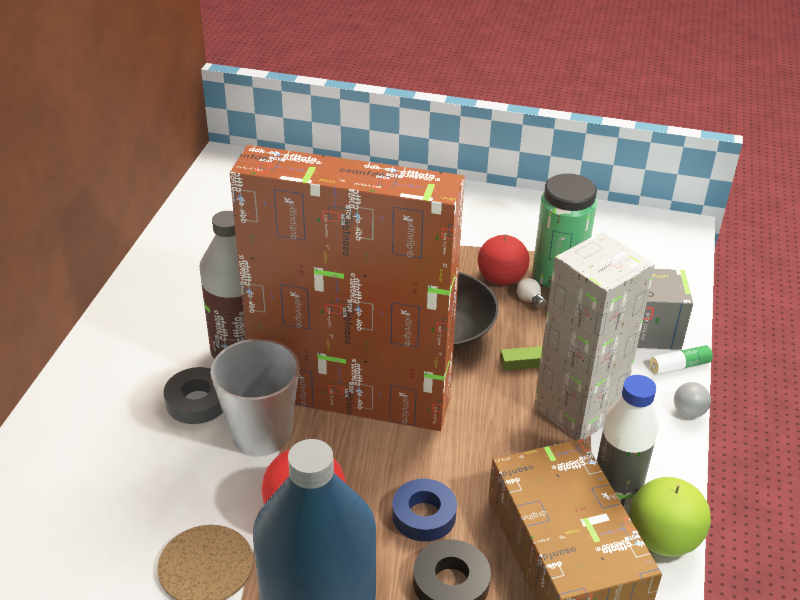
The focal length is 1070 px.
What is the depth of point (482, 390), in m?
1.202
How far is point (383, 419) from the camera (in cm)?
116.1
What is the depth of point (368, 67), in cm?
363.9
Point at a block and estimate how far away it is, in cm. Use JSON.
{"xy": [520, 358], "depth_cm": 122.1}
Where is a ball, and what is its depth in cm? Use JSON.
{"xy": [692, 400], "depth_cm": 115.1}
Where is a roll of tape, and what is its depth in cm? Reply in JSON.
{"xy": [192, 406], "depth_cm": 115.0}
